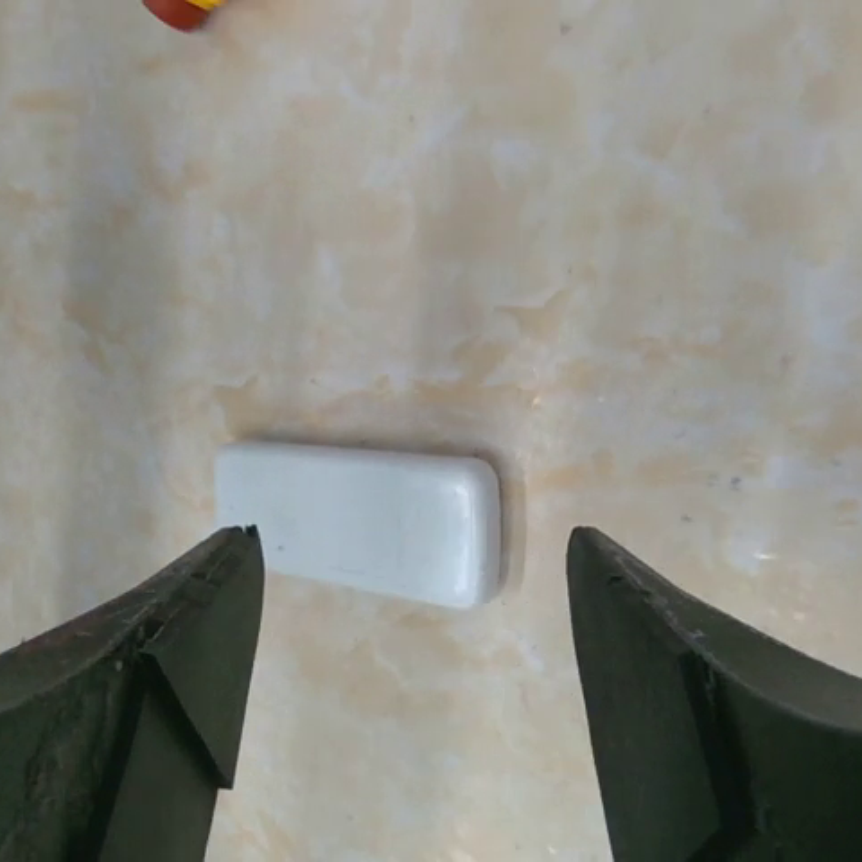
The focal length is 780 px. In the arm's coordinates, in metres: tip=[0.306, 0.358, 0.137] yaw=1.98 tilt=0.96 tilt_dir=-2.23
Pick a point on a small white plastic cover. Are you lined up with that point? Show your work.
Small white plastic cover: pixel (379, 521)
Spot straight below the gripper: (633, 479)
Gap right in the picture ≈ -0.091 m
Gap up in the picture ≈ -0.021 m
Picture right, in the arm's axes = (cos(yaw), sin(yaw)) = (cos(1.98), sin(1.98)) = (-0.398, 0.917)
Picture up, in the arm's axes = (-sin(yaw), cos(yaw)) = (-0.917, -0.398)
Move = gap right × picture right + gap up × picture up = -0.091 × (-0.398, 0.917) + (-0.021) × (-0.917, -0.398) = (0.055, -0.075) m
Target = tip + move = (0.306, 0.358) + (0.055, -0.075) = (0.361, 0.283) m
Distance to move = √(0.055² + (-0.075)²) = 0.093 m
Lined up (within 0.02 m)? 0.093 ≥ 0.02, so no
